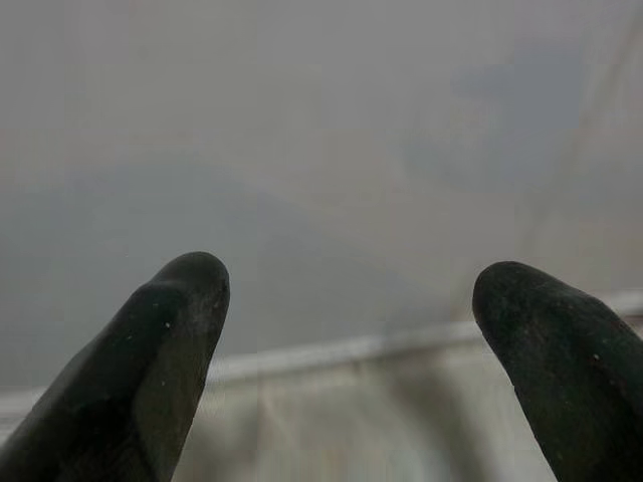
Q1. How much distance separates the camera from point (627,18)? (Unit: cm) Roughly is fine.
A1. 28 centimeters or so.

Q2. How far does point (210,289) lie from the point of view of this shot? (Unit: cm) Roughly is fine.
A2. Maybe 9 centimeters.

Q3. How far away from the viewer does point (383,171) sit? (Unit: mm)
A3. Point (383,171) sits about 375 millimeters away.

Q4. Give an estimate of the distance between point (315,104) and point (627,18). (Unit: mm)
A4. Looks like 226 millimeters.

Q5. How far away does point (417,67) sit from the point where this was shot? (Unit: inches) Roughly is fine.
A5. Estimated at 12 inches.

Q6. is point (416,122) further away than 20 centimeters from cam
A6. Yep

